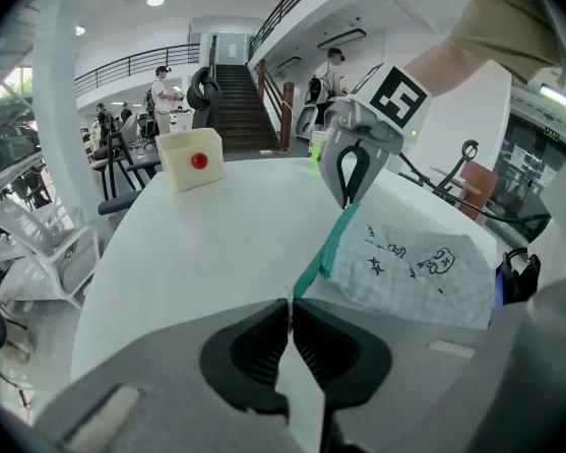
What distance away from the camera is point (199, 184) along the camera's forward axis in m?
0.280

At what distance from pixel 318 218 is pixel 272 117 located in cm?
401.4

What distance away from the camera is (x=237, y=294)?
0.127 meters

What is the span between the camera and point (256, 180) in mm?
321

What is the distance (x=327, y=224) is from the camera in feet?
0.704

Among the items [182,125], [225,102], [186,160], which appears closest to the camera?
[186,160]

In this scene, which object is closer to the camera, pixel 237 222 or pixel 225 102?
pixel 237 222

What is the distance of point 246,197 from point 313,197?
0.123m

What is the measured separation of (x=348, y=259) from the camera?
0.139 metres

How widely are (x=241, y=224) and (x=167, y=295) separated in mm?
121

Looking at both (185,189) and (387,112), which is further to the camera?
(185,189)

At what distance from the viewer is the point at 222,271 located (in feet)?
0.473

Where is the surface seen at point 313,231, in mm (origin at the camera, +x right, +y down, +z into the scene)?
(41, 6, 202)

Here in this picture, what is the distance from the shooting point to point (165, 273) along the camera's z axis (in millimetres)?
133

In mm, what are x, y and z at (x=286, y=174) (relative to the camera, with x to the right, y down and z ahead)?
(7, -129, 363)

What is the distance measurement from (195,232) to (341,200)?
0.209 metres

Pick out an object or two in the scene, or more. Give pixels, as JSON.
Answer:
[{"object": "zipper band", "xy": [316, 259]}]

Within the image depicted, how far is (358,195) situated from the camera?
21.2 cm
